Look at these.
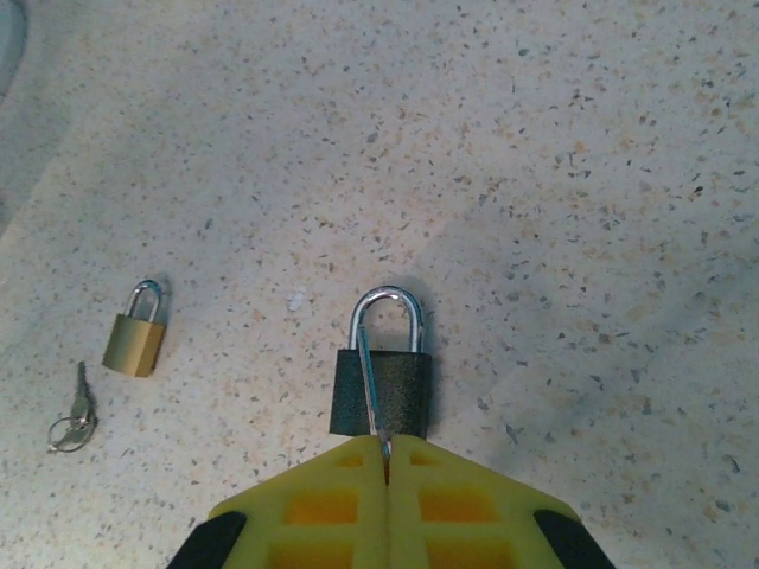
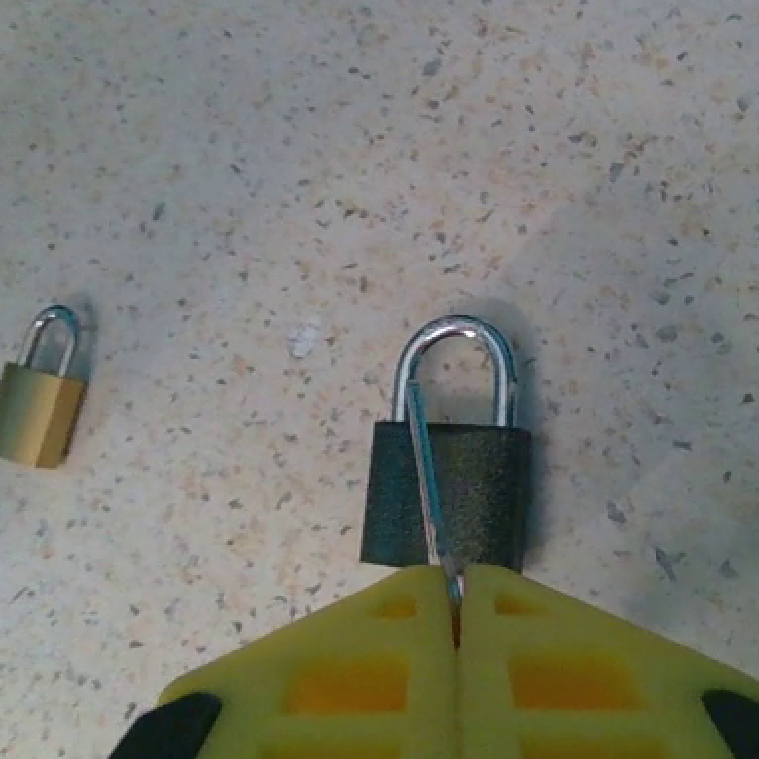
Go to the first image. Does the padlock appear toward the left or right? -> Left
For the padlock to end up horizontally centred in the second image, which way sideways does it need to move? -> Right
